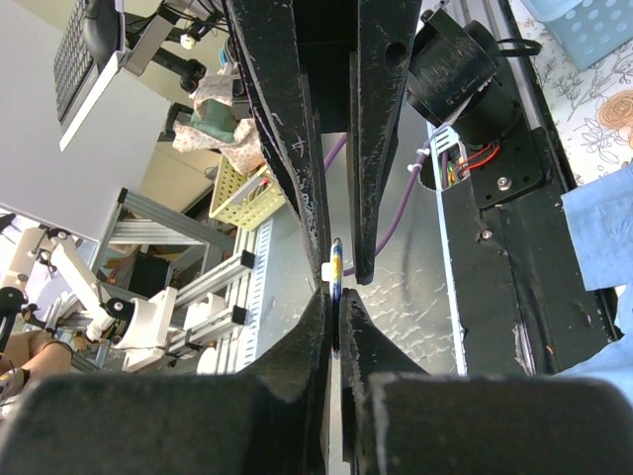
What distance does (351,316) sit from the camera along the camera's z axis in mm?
109

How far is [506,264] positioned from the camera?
0.385 metres

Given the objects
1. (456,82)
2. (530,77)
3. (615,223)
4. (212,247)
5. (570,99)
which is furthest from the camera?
(212,247)

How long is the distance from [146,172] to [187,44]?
4.907 ft

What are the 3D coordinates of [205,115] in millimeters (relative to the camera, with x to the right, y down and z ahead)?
(-187, -206, 735)

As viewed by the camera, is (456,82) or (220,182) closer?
(456,82)

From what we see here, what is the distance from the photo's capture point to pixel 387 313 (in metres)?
0.474

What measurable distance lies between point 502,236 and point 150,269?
102.81 inches

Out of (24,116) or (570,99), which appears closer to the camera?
(570,99)

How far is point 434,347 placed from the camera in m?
0.409

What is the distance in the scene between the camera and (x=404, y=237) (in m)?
0.504

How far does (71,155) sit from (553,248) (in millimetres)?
2145

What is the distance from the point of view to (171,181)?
8.581 feet

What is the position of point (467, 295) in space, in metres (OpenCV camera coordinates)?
(0.146, 0.056, 0.405)

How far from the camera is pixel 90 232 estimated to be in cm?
200.2

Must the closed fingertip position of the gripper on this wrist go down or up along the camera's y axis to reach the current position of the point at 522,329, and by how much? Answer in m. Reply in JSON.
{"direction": "down", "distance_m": 0.057}

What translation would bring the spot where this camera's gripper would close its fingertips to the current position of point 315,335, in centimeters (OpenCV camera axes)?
(-0.8, 0.2, -5.3)

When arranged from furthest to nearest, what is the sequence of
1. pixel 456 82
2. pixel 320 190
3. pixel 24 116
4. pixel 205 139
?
pixel 24 116, pixel 205 139, pixel 456 82, pixel 320 190

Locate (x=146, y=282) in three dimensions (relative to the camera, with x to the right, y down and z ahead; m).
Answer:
(-1.031, 0.276, 2.660)

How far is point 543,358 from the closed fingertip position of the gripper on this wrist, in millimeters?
262

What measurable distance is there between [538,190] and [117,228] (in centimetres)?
218.4

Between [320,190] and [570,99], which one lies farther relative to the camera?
[570,99]

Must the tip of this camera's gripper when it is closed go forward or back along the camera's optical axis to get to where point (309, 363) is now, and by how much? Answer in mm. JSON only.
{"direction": "back", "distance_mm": 69}

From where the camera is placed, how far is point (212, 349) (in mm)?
749

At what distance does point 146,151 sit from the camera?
7.534ft

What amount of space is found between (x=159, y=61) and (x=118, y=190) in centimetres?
107.1

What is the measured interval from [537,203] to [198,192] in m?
2.687
